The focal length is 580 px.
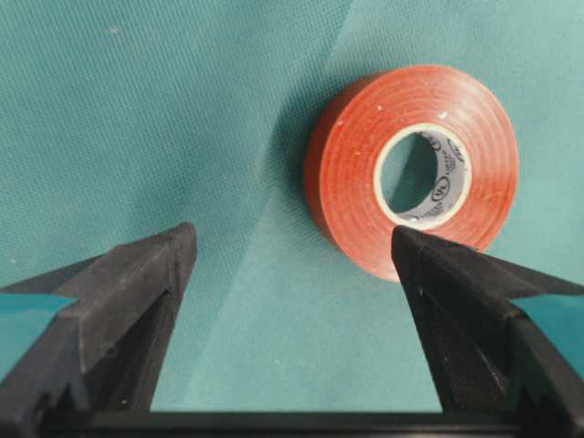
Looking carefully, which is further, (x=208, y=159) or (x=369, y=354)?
(x=369, y=354)

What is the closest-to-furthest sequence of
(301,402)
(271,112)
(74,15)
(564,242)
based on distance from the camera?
(74,15) → (271,112) → (301,402) → (564,242)

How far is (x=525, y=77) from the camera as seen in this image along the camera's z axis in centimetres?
22.0

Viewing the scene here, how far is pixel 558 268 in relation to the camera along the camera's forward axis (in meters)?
0.240

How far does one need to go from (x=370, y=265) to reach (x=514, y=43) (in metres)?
0.101

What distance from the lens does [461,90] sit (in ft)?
0.633

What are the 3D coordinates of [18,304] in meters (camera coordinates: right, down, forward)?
(-0.043, 0.015, 0.095)

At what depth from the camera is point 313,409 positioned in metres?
0.220

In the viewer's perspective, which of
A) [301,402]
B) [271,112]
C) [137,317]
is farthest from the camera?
[301,402]

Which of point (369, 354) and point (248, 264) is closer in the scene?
point (248, 264)

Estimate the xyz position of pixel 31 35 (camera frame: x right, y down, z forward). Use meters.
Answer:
(-0.074, -0.053, 0.171)

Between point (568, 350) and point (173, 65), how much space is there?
0.462ft

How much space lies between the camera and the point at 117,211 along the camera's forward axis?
0.186 m

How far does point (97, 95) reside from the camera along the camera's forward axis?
17.9 centimetres

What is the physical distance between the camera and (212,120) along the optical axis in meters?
0.190

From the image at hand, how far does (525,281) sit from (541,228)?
135mm

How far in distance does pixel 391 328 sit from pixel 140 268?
0.428 feet

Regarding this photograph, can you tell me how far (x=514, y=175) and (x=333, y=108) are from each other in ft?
0.227

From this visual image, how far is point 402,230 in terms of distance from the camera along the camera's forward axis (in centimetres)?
15.8

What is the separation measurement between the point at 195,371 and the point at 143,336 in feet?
0.243

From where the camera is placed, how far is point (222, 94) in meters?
0.190

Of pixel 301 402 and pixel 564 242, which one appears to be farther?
pixel 564 242

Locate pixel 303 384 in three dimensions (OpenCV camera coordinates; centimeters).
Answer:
(0.8, 6.3, 21.6)
